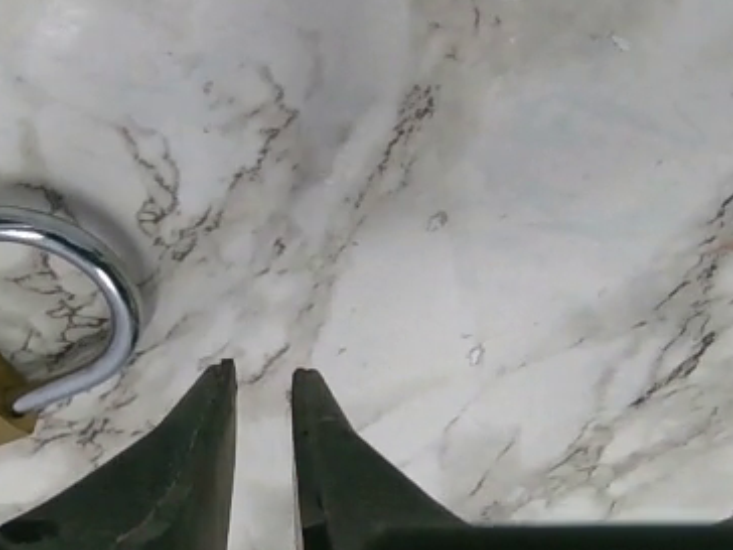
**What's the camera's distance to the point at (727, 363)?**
Around 21 cm

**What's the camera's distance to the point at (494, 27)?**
Around 15 cm

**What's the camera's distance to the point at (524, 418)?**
Around 22 cm

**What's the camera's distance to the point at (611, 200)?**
Around 17 cm

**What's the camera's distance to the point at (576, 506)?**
Around 25 cm

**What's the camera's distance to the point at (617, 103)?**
Around 16 cm

